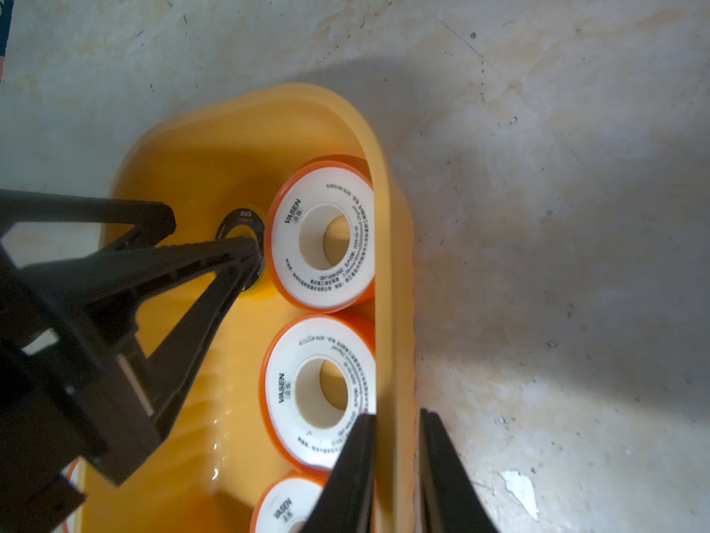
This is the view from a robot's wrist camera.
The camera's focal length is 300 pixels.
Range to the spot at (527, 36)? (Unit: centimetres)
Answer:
That's 13.7 centimetres.
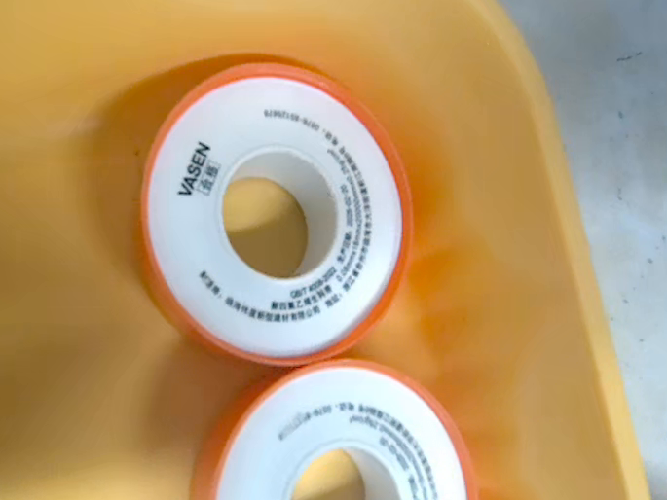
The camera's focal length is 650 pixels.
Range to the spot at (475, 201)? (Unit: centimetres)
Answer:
That's 16.4 centimetres.
